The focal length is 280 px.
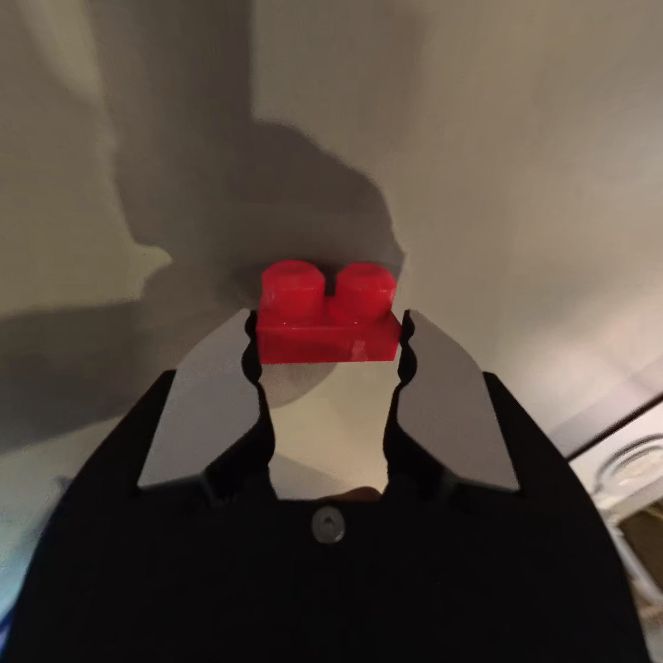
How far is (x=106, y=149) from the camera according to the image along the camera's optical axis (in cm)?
10.5

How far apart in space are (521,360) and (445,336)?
5.52 inches

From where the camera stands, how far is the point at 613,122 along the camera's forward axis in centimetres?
13.1

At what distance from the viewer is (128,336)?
14.4 cm

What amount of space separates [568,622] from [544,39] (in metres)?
0.18

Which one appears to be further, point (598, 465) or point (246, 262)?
point (598, 465)

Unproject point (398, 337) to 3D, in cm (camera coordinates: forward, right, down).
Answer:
(12.3, 3.0, 0.3)

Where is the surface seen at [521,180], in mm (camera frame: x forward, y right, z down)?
(138, 94, -75)

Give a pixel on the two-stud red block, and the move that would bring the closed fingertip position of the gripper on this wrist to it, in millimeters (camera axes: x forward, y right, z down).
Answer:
(328, 323), offset (-25, -1, 6)

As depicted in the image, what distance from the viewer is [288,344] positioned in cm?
11.8

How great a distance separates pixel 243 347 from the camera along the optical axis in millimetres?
98

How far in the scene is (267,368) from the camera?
0.556 feet

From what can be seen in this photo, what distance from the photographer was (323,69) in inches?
4.09

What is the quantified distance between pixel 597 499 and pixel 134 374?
51.1 cm

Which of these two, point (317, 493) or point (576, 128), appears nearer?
point (576, 128)

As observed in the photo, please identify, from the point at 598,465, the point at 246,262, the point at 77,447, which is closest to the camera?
the point at 246,262

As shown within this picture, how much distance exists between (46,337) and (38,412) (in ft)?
0.17

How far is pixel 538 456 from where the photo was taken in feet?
0.21
